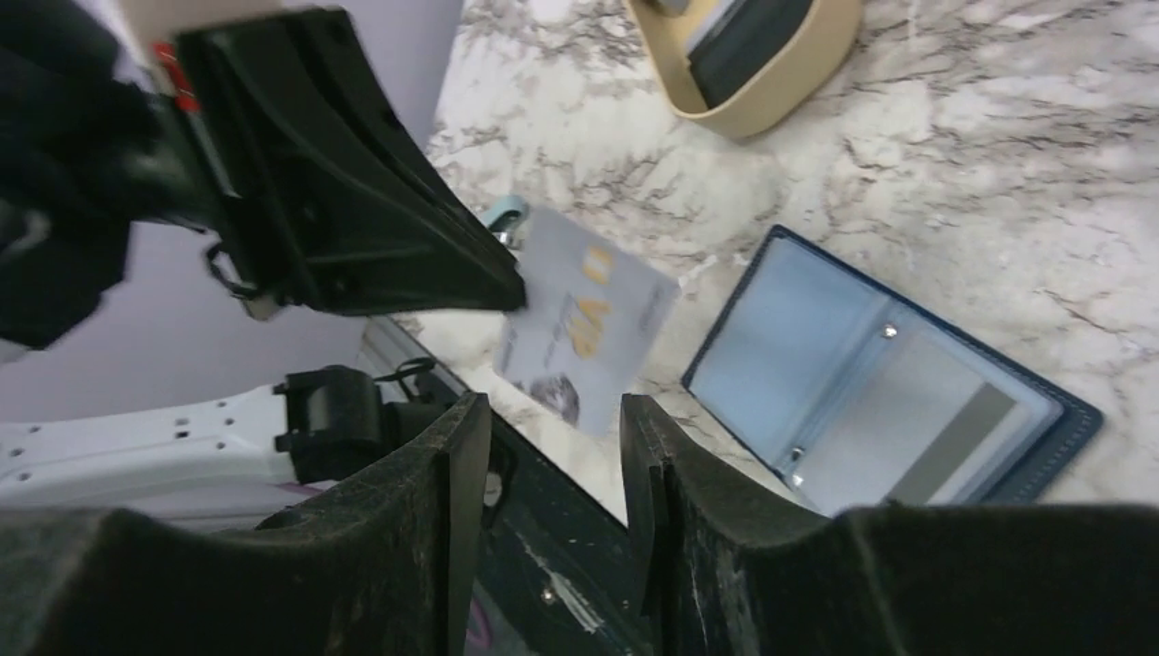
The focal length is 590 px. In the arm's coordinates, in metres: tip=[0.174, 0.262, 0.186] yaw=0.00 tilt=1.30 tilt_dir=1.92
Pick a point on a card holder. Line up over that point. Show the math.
Card holder: pixel (871, 402)
Spot straight below the gripper: (864, 435)
Offset right in the image ≈ 0.004 m
Offset up in the image ≈ 0.014 m
Image right, in the arm's axes = (cos(yaw), sin(yaw)) = (cos(0.00), sin(0.00)) = (1.000, 0.000)
Image up, in the arm's axes = (-sin(yaw), cos(yaw)) = (0.000, 1.000)
Move = offset right * image right + offset up * image up = 0.004 * (1.000, 0.000) + 0.014 * (0.000, 1.000) = (0.004, 0.014) m
Goal = tip + move = (0.174, 0.262) + (0.004, 0.014) = (0.178, 0.276) m
Distance to move = sqrt(0.004^2 + 0.014^2) = 0.015 m
Already lined up (within 0.02 m)? 0.015 < 0.02, so yes
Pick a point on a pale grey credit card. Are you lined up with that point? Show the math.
Pale grey credit card: pixel (581, 334)
Spot straight below the gripper: (864, 435)
Offset right in the image ≈ -0.036 m
Offset up in the image ≈ 0.032 m
Image right, in the arm's axes = (cos(yaw), sin(yaw)) = (cos(0.00), sin(0.00)) = (1.000, 0.000)
Image up, in the arm's axes = (-sin(yaw), cos(yaw)) = (0.000, 1.000)
Move = offset right * image right + offset up * image up = -0.036 * (1.000, 0.000) + 0.032 * (0.000, 1.000) = (-0.036, 0.032) m
Goal = tip + move = (0.174, 0.262) + (-0.036, 0.032) = (0.138, 0.294) m
Distance to move = sqrt((-0.036)^2 + 0.032^2) = 0.048 m
Lined up (within 0.02 m)? 0.048 >= 0.02, so no
